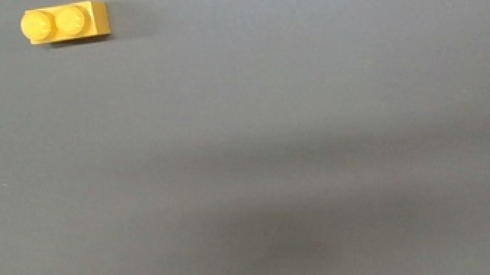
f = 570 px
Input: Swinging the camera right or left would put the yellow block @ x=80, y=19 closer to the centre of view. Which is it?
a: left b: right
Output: a: left
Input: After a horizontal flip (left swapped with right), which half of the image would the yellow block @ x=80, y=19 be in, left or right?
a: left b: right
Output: b: right
